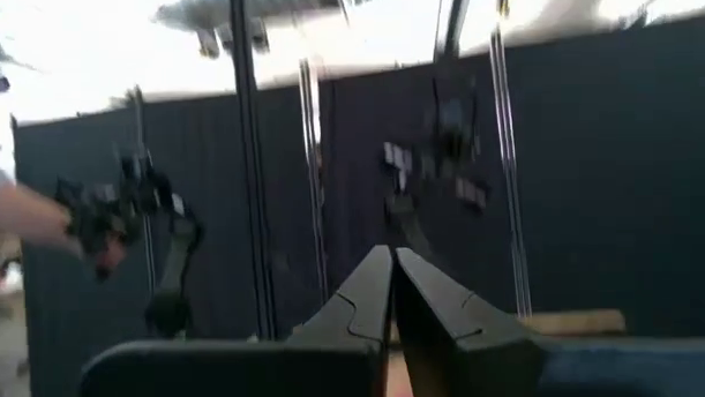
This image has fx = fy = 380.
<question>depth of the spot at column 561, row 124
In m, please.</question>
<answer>1.22 m</answer>
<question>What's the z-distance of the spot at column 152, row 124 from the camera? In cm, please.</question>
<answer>141 cm</answer>
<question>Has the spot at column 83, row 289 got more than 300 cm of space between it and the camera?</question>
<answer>no</answer>
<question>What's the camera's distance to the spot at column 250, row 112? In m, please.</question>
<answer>0.95 m</answer>
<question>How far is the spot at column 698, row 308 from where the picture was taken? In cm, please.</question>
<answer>112 cm</answer>
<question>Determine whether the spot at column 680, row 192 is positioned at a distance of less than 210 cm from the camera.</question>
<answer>yes</answer>
